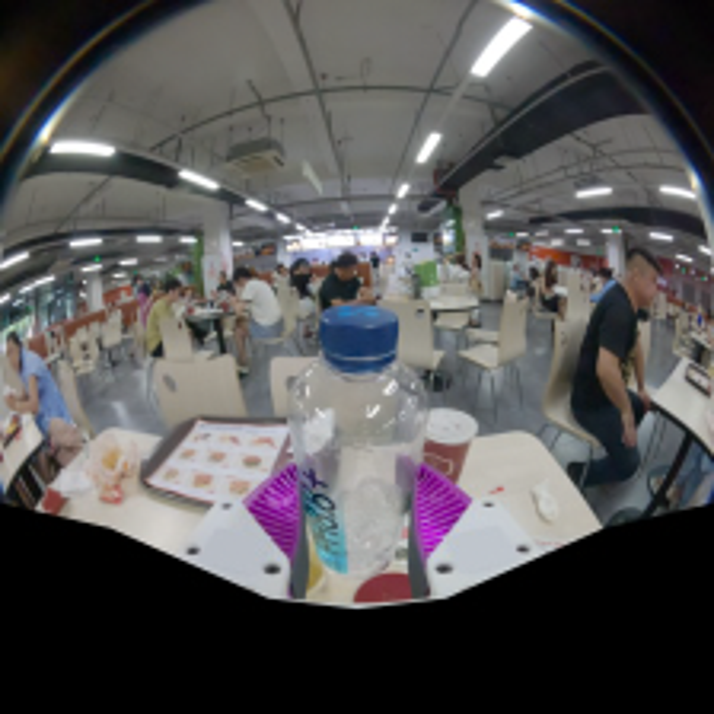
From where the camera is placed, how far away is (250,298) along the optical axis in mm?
2463

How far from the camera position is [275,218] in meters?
6.575

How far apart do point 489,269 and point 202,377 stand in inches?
247.67

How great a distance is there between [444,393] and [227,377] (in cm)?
191.6

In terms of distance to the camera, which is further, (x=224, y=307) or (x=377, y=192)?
(x=377, y=192)

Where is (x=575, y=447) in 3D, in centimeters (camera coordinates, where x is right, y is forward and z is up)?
(146.4, 136.0, -62.5)

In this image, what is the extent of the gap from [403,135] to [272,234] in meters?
4.410

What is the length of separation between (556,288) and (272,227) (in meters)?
6.700

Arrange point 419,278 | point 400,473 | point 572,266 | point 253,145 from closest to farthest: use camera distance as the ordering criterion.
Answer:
point 400,473
point 419,278
point 253,145
point 572,266

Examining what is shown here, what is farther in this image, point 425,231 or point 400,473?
point 425,231

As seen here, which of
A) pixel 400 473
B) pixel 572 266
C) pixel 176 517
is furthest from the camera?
pixel 572 266

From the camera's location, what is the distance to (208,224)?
5815 mm

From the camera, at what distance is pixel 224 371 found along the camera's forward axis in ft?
2.580

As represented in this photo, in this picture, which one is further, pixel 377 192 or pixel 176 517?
pixel 377 192

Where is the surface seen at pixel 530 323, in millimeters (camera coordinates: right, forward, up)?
(3307, 4600, 614)

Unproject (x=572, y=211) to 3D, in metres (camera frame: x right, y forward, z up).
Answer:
(5.433, 4.667, 3.653)

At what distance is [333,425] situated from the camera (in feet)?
0.277

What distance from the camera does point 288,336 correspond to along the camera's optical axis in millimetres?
2839

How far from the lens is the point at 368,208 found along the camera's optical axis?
673.0 centimetres

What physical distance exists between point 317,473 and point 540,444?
579 millimetres

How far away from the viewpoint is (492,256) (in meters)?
6.446

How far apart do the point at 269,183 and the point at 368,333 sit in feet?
21.799

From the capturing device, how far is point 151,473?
0.424m
